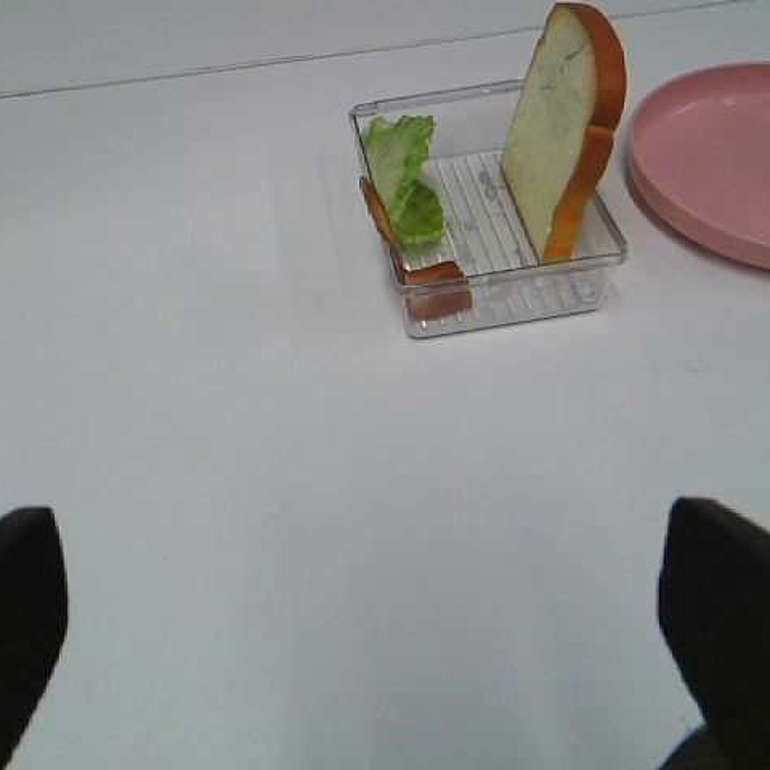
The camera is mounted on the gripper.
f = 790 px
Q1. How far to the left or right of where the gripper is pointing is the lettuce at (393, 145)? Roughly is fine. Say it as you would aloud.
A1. one inch right

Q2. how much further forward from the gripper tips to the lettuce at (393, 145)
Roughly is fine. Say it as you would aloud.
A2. seventeen inches

